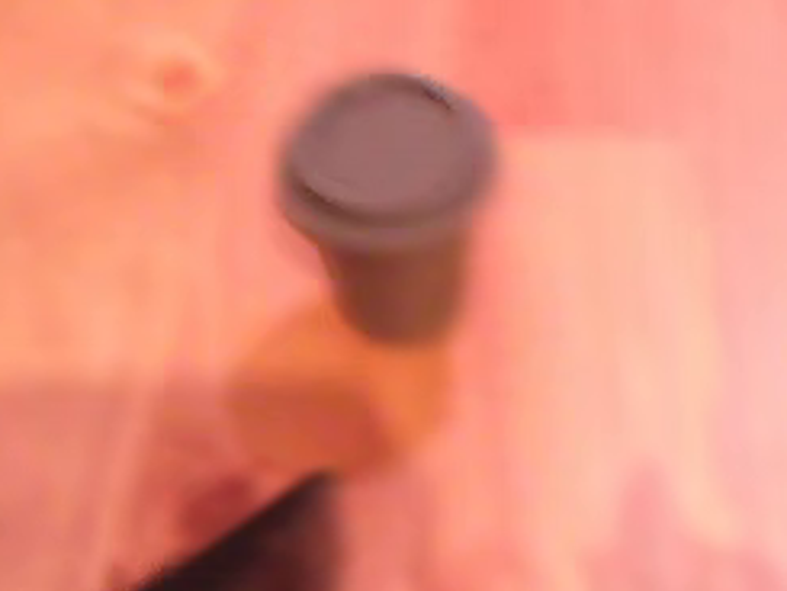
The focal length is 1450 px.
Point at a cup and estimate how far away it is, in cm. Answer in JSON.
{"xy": [393, 158], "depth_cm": 22.6}
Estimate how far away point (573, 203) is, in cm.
27.6
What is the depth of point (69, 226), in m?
0.271
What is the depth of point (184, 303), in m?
0.259
